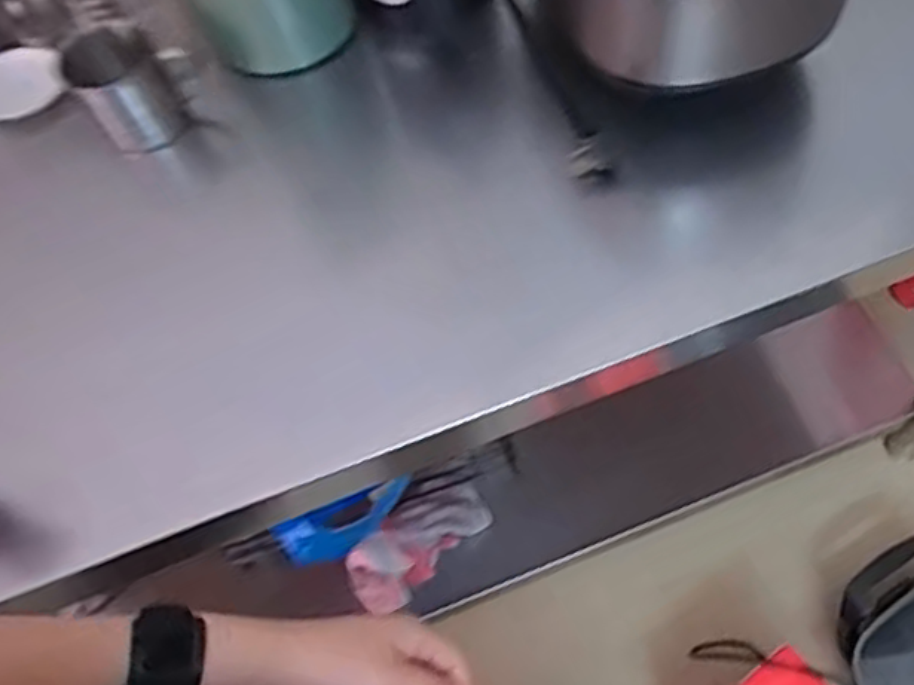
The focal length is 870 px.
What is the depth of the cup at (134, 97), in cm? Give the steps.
Opposite edges: (84, 32), (169, 147)
Real size ≈ 12.8 cm
Size in pixels = sqrt((169 - 84)^2 + (147 - 32)^2) = 143 px
Distance from the camera = focal length * real size / size in pixels = 870 * 12.8 / 143 = 77.9 cm
